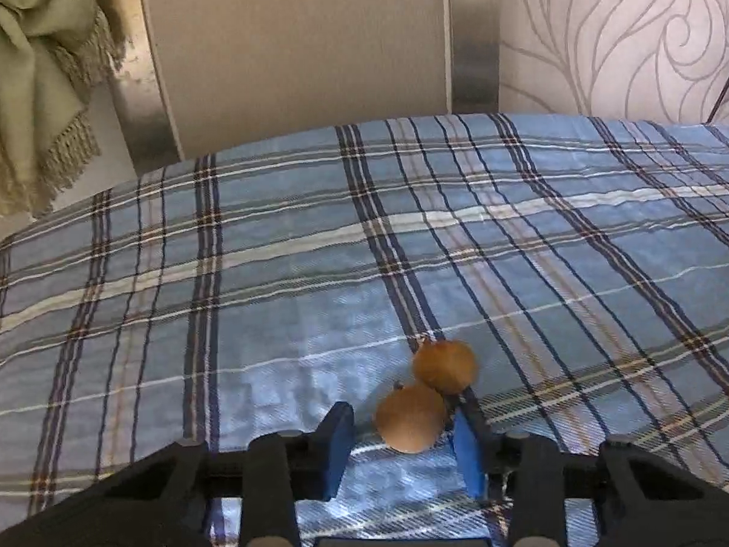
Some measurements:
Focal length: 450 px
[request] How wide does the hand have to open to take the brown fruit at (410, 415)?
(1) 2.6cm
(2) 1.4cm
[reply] (1) 2.6cm
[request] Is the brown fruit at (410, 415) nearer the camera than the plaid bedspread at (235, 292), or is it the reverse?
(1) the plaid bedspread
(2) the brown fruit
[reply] (2) the brown fruit
